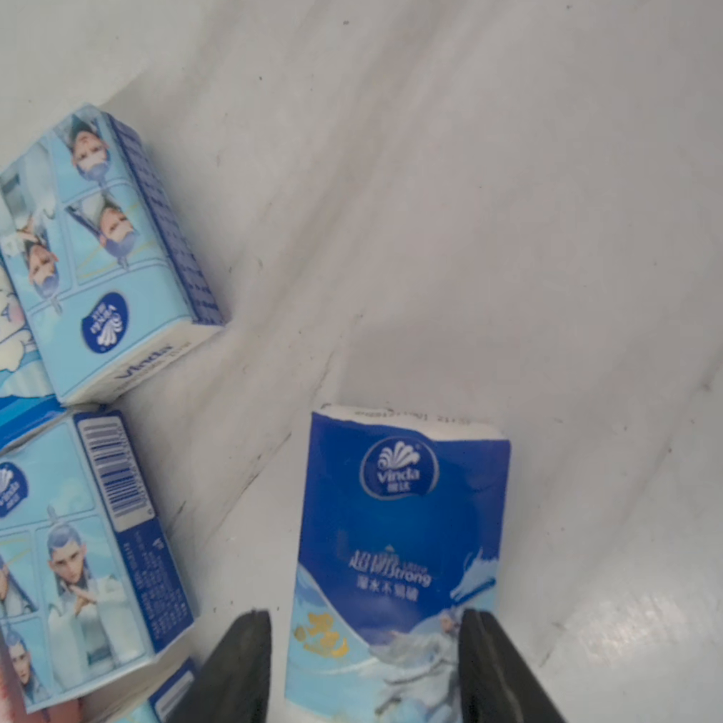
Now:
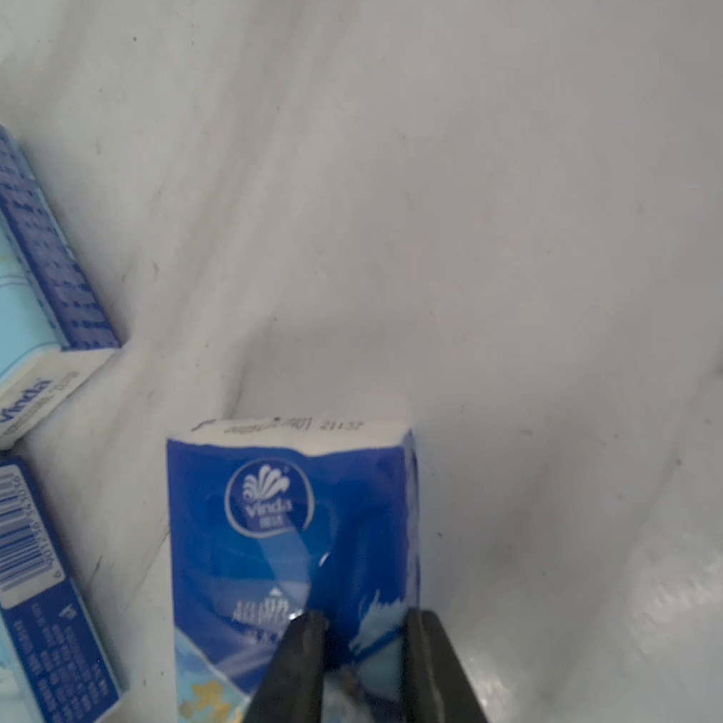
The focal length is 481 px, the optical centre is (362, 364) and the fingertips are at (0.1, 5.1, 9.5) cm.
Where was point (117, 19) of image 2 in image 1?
[246, 60]
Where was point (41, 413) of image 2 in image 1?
[148, 374]
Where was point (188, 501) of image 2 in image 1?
[328, 463]
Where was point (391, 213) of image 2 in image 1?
[464, 244]
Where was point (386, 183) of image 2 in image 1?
[462, 221]
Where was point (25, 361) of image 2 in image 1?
[165, 328]
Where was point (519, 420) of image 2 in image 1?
[552, 411]
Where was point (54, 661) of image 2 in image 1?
[151, 581]
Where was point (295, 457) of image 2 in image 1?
[424, 439]
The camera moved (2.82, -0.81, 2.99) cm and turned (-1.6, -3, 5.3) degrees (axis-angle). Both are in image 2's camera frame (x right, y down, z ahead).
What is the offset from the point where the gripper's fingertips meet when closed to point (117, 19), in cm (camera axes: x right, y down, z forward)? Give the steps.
In image 1: (246, 60)
Lens distortion: small
With the camera's turn undone = (246, 60) rotated by (1.6, 3, -5.3) degrees = (242, 56)
Parallax in x = 242 − 117 = 125 px
Pixels from centre = 242 − 362 = -120 px
Depth = (focal length × move right − pixels from centre × move ahead) / parallax = (481 × 2.82 − (-120) × 2.99) / 125 = (1356.42 − (-358.8)) / 125 = 1715.22 / 125 = 13.7 cm
Right of the camera ≈ -6.9 cm
Down from the camera ≈ -9.2 cm
From the fingertips = (right, down, depth) − fingertips = (-6.9, -9.2, 13.7) − (0.1, 5.1, 9.5) = (-7.0, -14.3, 4.2) cm
Would the fingertips close on that exact spot? no
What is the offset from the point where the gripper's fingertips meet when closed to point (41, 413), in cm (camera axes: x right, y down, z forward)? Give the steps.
In image 1: (148, 374)
Lens distortion: small
With the camera's turn undone = (148, 374) rotated by (1.6, 3, -5.3) degrees = (179, 379)
Parallax in x = 179 − 41 = 138 px
Pixels from centre = 179 − 362 = -183 px
Depth = (focal length × move right − pixels from centre × move ahead) / parallax = (481 × 2.82 − (-183) × 2.99) / 138 = (1356.42 − (-547.17)) / 138 = 1903.59 / 138 = 13.8 cm
Right of the camera = (x − centre x) × depth / focal length = (41 − 362) × 13.8 / 481 = -9.2 cm
Down from the camera = (y − centre y) × depth / focal length = (413 − 364) × 13.8 / 481 = 1.4 cm
From the fingertips = (right, down, depth) − fingertips = (-9.2, 1.4, 13.8) − (0.1, 5.1, 9.5) = (-9.3, -3.7, 4.3) cm
Would the fingertips close on that exact spot? no
